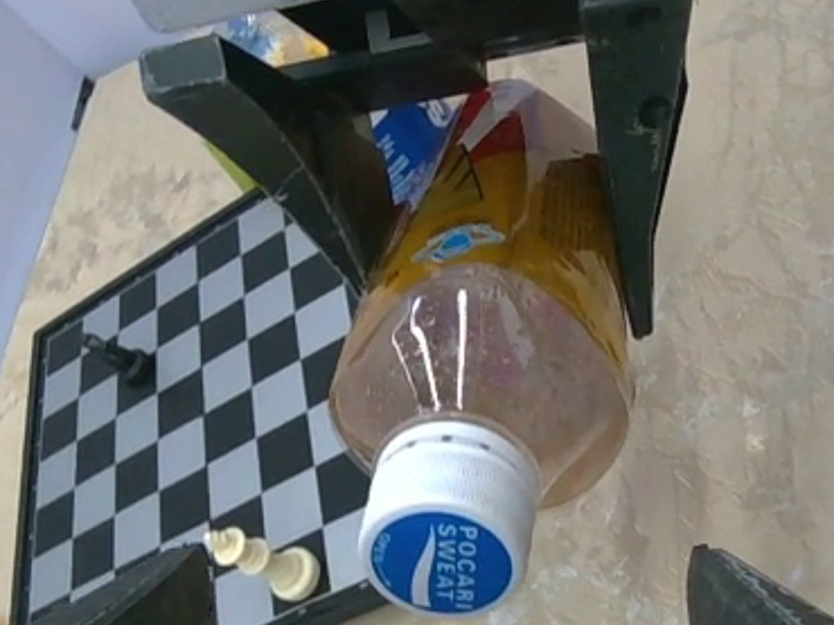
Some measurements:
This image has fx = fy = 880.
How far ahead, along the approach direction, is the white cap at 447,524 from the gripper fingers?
about 6 millimetres
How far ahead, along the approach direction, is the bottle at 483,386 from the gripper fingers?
about 36 millimetres
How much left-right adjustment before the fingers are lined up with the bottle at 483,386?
right: 6 millimetres
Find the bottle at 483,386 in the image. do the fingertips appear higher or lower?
lower
